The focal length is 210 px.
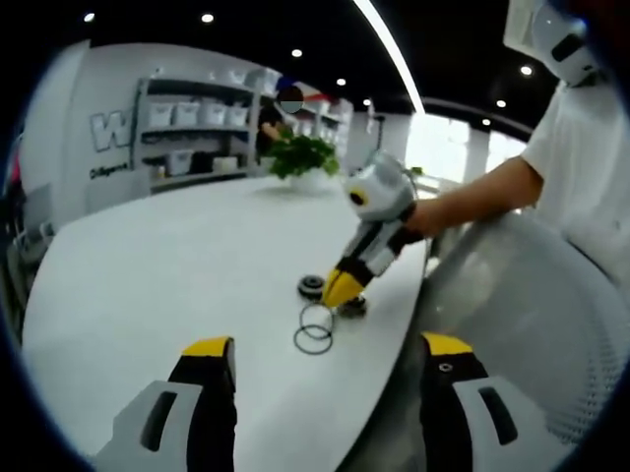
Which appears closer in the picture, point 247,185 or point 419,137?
point 247,185

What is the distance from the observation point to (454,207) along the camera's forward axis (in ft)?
0.86

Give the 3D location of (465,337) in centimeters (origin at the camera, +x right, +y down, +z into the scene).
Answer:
(17.2, 11.6, 18.8)

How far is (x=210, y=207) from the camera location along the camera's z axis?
649mm

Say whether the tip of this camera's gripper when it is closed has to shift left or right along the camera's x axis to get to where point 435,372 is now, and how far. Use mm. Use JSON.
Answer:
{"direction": "right", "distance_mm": 45}

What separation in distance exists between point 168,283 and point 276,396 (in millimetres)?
249

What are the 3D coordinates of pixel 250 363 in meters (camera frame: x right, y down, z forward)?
(-0.074, 0.127, 0.181)

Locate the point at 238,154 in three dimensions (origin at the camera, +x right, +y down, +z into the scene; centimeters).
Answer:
(-123.5, -128.2, 274.5)

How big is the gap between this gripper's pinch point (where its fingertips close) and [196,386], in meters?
0.08

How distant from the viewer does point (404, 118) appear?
432.8 centimetres

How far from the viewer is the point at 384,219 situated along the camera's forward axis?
0.25 metres

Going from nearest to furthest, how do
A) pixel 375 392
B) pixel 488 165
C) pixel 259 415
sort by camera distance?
1. pixel 259 415
2. pixel 375 392
3. pixel 488 165

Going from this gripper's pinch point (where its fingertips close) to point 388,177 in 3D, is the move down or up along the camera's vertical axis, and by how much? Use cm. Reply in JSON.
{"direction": "up", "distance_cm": 13.2}

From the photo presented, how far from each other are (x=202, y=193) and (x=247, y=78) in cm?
226.8

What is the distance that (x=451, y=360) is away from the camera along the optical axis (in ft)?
0.23

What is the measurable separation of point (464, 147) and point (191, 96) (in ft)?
17.74

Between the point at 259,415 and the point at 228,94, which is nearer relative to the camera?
the point at 259,415

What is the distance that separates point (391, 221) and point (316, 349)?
0.17 m

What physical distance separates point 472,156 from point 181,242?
5495mm

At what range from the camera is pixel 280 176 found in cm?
92.1

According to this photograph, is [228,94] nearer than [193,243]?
No

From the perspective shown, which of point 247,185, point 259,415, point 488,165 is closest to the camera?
point 259,415

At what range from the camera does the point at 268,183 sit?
1180 millimetres

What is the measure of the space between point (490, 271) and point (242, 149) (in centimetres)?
323.4

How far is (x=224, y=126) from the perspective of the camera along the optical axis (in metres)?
1.89

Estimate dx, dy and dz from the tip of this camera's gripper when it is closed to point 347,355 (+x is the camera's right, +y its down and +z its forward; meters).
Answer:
(0.025, 0.069, 0.091)

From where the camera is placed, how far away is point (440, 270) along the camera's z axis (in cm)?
34.4
